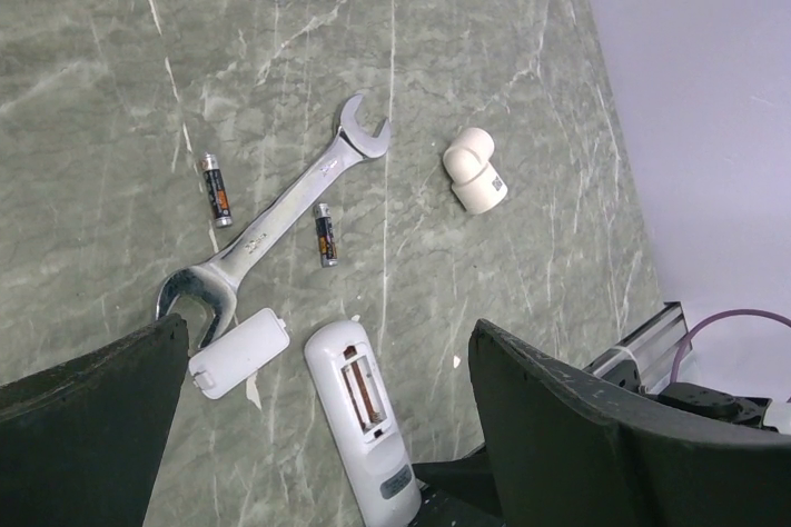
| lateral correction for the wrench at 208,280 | left |
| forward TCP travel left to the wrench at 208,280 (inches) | 3.2 |
